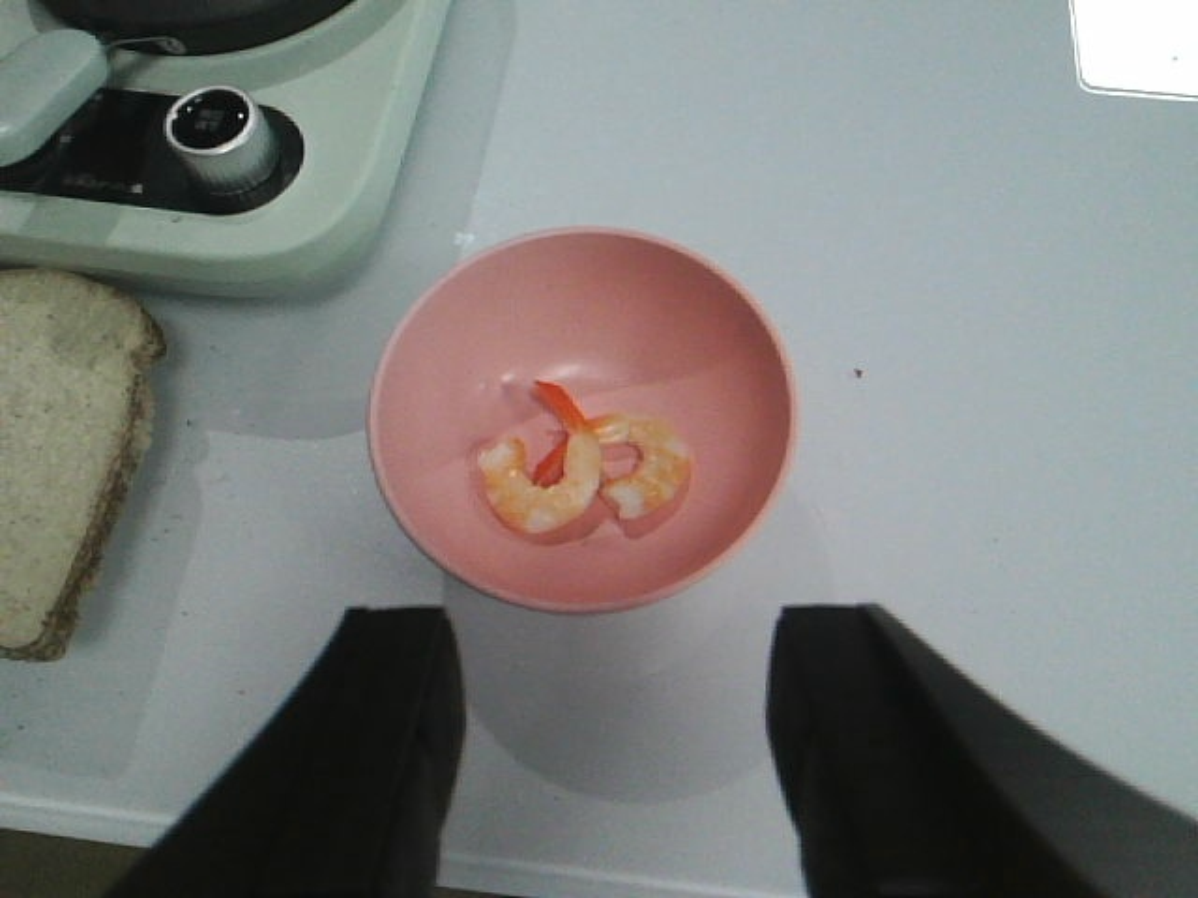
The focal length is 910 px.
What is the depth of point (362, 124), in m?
0.34
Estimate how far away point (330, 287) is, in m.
0.38
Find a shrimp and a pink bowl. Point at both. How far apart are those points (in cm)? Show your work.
Shrimp: at (659, 476), depth ≈ 32.2 cm
Pink bowl: at (618, 317), depth ≈ 33.4 cm
Gap in the image plane ≈ 5.9 cm
Depth gap = 33.4 − 32.2 = 1.2 cm
Total distance = √(gap in the image plane² + depth gap²) = √(5.9² + 1.2²) = 6.0 cm
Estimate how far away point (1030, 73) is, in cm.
42.2
